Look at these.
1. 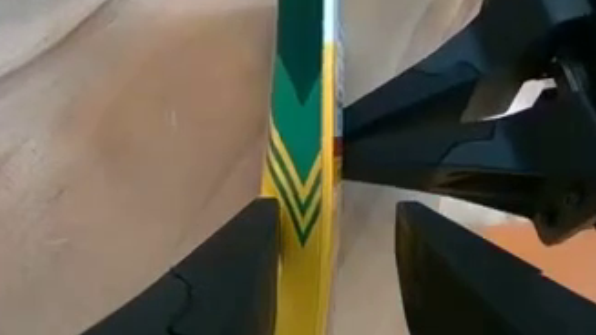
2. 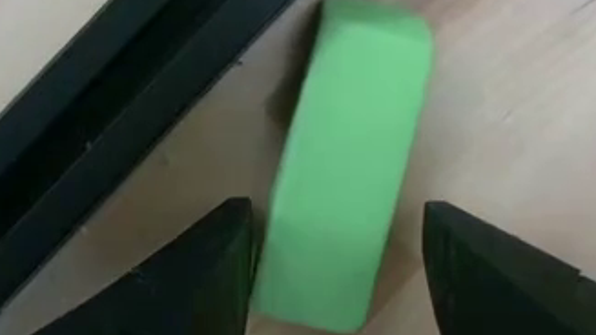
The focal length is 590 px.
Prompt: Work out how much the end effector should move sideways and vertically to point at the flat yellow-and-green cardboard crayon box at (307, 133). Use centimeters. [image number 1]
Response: 0.6 centimetres left; 1.4 centimetres up

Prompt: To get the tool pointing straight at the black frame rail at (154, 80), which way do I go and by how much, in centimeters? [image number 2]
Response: 3.2 centimetres left; 2.8 centimetres up

